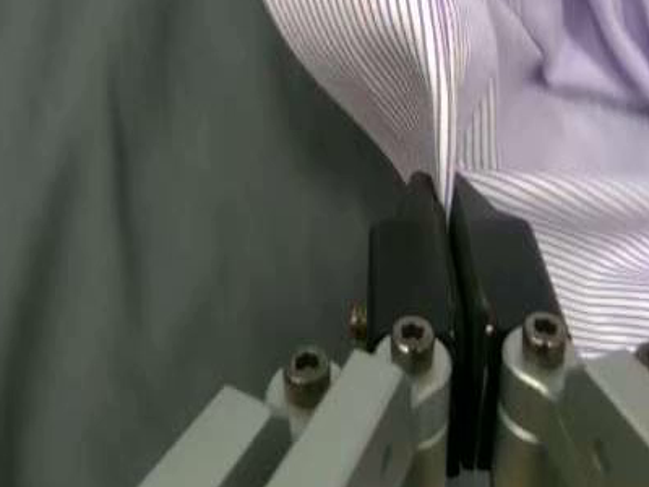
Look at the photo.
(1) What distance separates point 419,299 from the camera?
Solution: 4.0 in
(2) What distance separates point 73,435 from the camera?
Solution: 7.5 in
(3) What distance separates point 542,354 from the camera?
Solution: 3.4 in
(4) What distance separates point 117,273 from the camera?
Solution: 7.6 in
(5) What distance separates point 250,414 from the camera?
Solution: 3.1 in
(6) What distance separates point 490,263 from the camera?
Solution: 4.2 in
